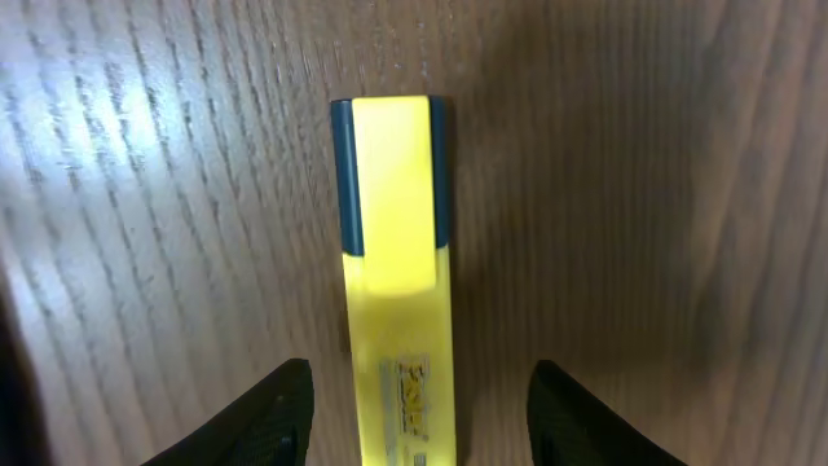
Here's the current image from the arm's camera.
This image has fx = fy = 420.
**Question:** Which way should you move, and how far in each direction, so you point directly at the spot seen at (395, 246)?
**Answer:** left 0.004 meters; up 0.030 meters

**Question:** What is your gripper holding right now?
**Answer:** Nothing; the fingers are open, with a yellow object lying between and beyond them.

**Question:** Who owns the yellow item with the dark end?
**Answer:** I can't tell from the photo

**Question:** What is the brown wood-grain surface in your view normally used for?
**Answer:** Putting things on

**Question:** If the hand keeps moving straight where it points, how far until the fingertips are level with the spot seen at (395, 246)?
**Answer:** 0.009 meters

